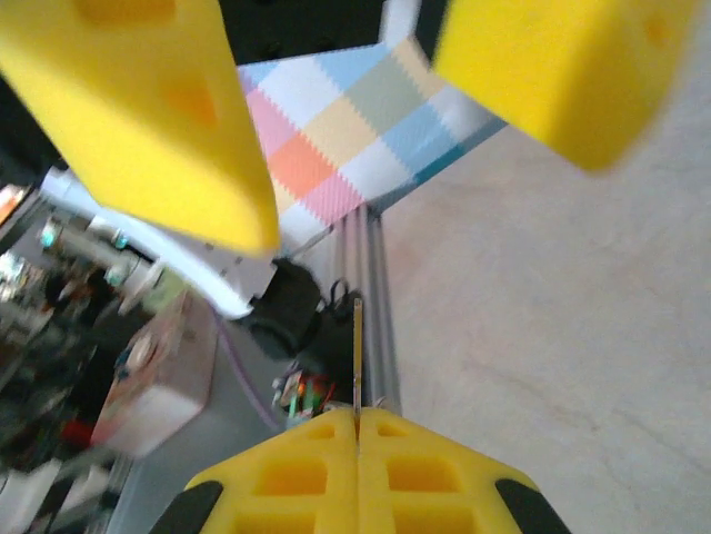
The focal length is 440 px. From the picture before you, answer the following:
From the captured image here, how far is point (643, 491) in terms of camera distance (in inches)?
9.92

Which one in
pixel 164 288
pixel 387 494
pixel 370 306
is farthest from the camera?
pixel 164 288

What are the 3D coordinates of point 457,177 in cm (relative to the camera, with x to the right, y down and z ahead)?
(14.7, -12.5, 59.9)

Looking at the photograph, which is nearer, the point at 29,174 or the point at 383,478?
the point at 383,478

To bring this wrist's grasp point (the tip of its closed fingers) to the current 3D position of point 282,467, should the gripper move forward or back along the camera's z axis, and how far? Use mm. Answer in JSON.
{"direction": "back", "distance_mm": 22}

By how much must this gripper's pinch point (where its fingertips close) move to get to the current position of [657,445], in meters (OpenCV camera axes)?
(0.184, 0.072, 0.168)

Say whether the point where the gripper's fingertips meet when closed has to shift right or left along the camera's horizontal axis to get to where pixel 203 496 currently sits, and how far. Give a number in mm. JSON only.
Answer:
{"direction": "left", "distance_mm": 22}

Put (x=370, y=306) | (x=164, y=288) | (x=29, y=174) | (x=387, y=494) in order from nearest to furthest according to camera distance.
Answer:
1. (x=387, y=494)
2. (x=29, y=174)
3. (x=370, y=306)
4. (x=164, y=288)

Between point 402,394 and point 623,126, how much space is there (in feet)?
1.27

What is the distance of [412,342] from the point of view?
1.509 feet

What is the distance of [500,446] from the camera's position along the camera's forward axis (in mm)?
326

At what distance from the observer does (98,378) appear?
2944mm

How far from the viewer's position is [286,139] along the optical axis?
677mm

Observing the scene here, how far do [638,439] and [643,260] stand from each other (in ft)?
0.47

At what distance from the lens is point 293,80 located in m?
0.62

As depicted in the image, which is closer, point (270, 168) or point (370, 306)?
point (370, 306)

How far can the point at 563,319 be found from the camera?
1.166 feet

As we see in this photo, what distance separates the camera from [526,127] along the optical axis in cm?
8.4

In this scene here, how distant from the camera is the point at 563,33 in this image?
69mm

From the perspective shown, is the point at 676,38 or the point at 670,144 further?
the point at 670,144

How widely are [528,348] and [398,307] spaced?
0.18 meters

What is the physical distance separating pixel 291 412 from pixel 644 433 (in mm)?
353

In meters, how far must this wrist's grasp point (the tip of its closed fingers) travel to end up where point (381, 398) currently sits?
0.35

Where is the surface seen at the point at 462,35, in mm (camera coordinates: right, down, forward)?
(25, -52, 96)

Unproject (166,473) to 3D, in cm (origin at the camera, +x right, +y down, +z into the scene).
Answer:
(-26.8, 29.8, 63.0)

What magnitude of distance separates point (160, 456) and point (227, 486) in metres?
0.72

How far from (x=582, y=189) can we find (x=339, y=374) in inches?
12.38
